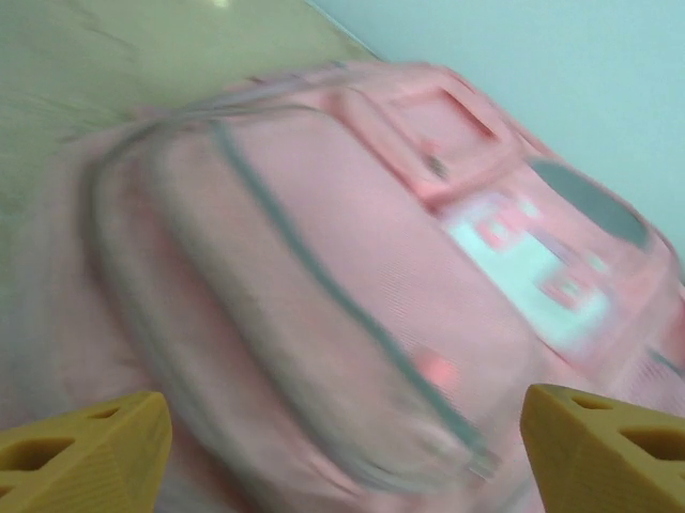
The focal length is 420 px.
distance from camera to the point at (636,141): 58.6 cm
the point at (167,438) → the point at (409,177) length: 22.9 cm
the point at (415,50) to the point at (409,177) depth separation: 25.4 cm
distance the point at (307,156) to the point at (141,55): 15.7 cm
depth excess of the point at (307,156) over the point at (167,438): 15.5 cm
